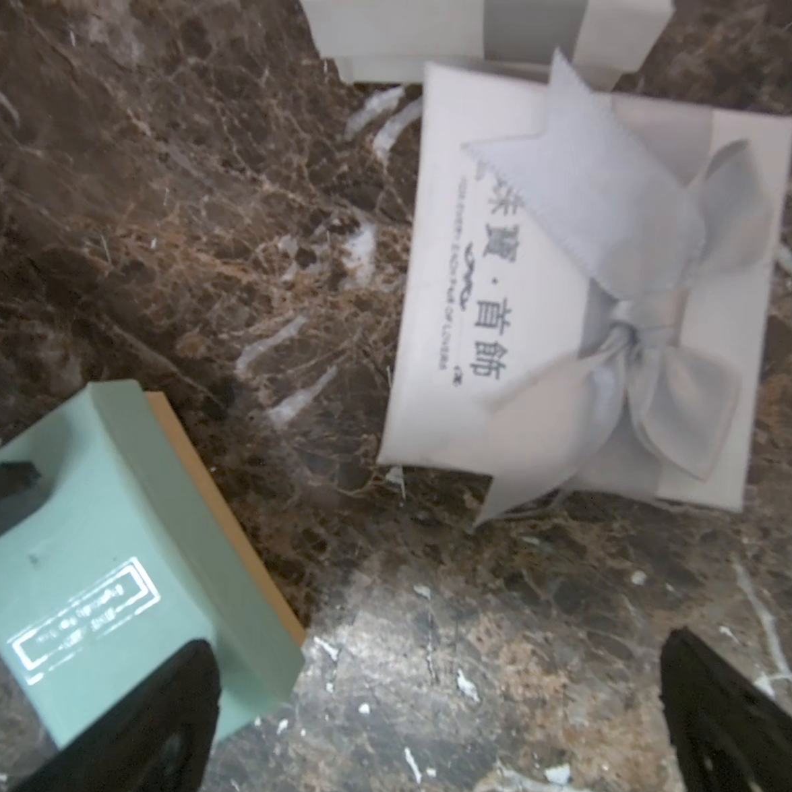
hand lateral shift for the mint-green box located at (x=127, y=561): Left: 7 centimetres.
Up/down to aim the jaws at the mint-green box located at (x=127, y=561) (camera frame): Up.
